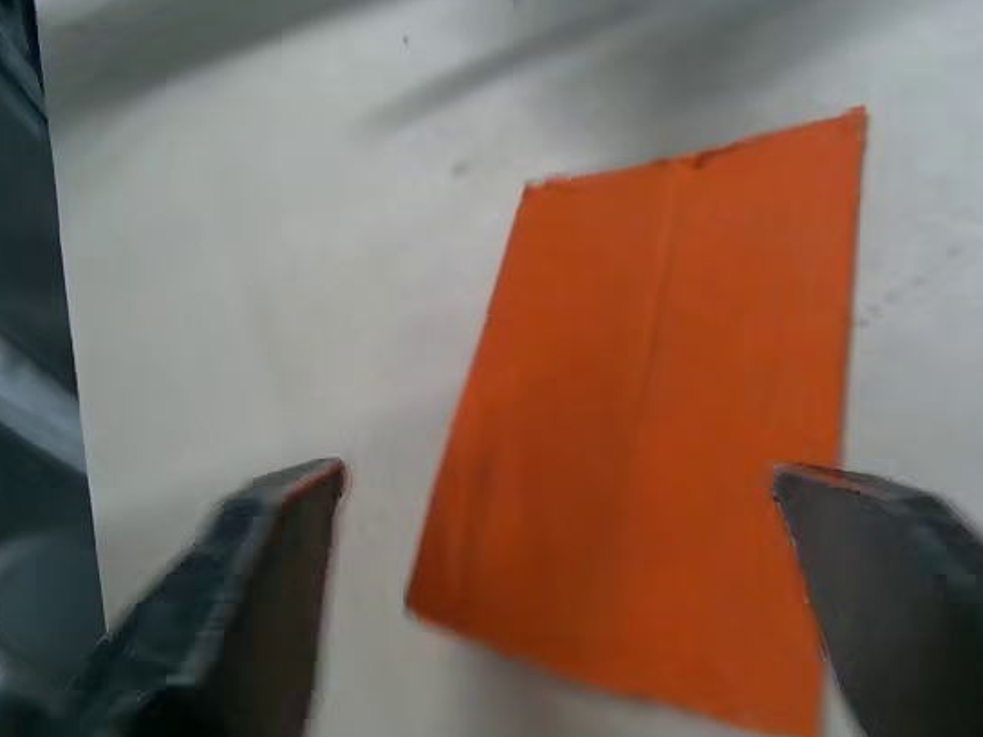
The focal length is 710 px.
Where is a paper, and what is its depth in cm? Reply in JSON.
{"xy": [658, 418], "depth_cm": 13.3}
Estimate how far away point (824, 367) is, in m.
0.130
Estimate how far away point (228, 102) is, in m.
0.212
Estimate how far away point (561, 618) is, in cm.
12.0
